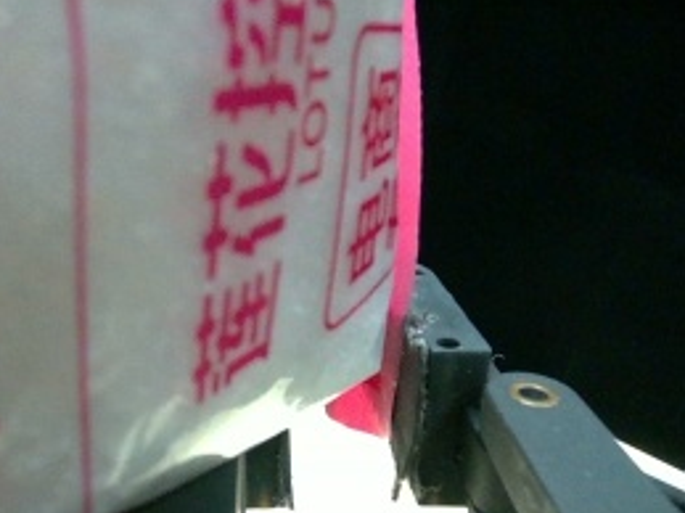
<question>What distance separates the container at (54, 212) from the camera?</question>
<answer>Looks like 4.3 cm.</answer>
<question>Find the distance between the spot at (191, 25) and the camera.</question>
<answer>Its depth is about 4.7 cm.</answer>
<question>camera to the spot at (284, 360) distance pls</question>
<answer>Its depth is about 7.0 cm.</answer>
<question>Is the spot at (485, 374) nearer than 13 cm to the camera or not?</question>
<answer>Yep</answer>
<question>What is the Euclidean distance between the container at (54, 212) and the spot at (284, 360)?</question>
<answer>The distance is about 3.5 cm.</answer>
